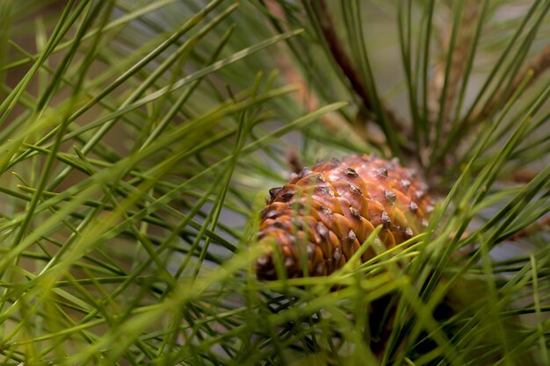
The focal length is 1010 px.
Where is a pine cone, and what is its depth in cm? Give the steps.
Position in the image: (339, 213)
Edge pixels: (260, 241), (423, 183)
Span in pixels = √((423 − 260)² + (241 − 183)²) = 173 px
Real span ≈ 7.3 cm
Distance from the camera = focal length × real span ÷ span in pixels = 1010 × 7.3 ÷ 173 = 42.6 cm
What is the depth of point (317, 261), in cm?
39.4
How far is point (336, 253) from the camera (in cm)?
40.4
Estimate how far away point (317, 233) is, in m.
0.400
